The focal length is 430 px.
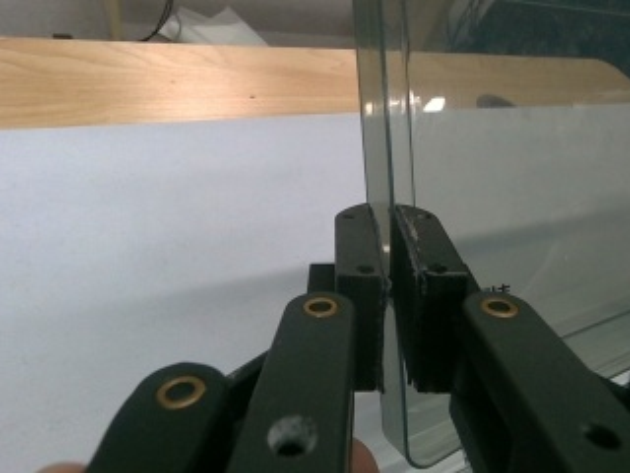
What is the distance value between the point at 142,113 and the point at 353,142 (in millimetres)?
118

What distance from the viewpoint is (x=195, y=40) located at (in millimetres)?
1389

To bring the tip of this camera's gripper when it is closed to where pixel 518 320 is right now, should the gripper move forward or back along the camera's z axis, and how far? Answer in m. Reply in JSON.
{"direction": "back", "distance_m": 0.044}

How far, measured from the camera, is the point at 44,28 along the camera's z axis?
1.30m

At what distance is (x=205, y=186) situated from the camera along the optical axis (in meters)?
0.19

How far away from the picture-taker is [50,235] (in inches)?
6.32

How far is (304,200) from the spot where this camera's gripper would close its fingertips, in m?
0.10

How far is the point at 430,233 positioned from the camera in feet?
0.31

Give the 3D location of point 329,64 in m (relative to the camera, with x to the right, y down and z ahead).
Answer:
(0.011, -0.130, 0.321)

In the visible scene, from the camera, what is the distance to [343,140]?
23.5 cm

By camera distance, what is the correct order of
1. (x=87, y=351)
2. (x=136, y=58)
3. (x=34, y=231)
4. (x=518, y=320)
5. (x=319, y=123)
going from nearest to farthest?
(x=518, y=320), (x=87, y=351), (x=34, y=231), (x=319, y=123), (x=136, y=58)

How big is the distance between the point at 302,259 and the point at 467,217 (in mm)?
69

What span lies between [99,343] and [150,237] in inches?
1.77

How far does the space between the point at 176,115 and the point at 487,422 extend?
233 millimetres

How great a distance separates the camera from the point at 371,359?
8.1 centimetres

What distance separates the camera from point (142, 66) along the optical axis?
264mm

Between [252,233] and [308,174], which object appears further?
[308,174]

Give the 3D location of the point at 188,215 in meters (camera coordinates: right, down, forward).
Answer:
(-0.053, -0.009, 0.180)

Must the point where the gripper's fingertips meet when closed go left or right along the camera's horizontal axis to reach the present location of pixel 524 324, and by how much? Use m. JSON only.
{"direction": "right", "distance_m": 0.017}

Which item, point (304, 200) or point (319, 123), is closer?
point (304, 200)

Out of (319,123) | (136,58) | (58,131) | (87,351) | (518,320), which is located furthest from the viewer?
(136,58)

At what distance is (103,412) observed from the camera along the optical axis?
13.0cm

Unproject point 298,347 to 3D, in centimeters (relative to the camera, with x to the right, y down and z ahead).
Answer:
(-0.2, 1.7, 6.4)

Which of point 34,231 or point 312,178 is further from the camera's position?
point 312,178

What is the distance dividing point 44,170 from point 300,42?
1.58m

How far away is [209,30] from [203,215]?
1.46 meters

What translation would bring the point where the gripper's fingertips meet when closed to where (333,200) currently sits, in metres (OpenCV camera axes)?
(-0.007, -0.024, 0.095)
